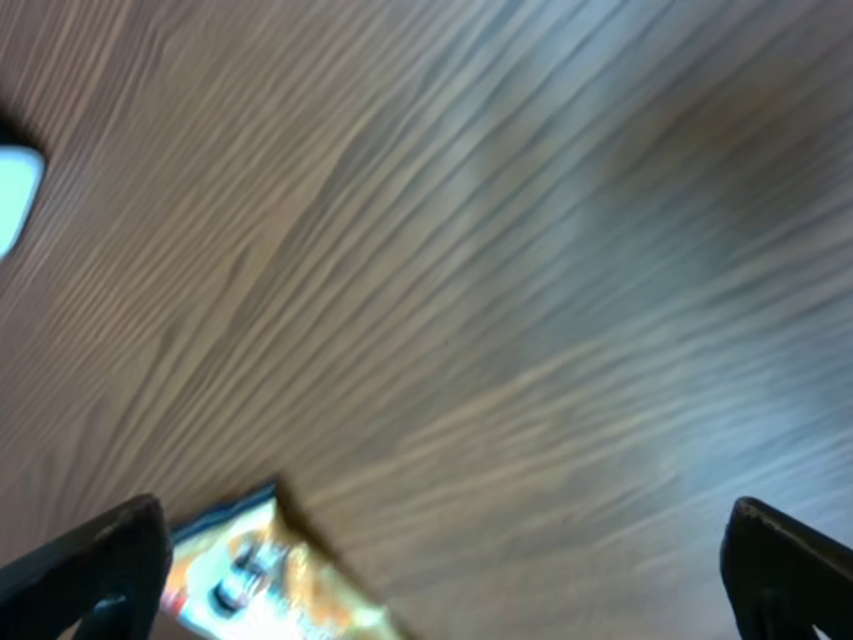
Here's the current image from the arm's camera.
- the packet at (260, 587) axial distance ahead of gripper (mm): 171
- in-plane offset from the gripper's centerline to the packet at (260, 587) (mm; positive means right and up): [-109, -216]
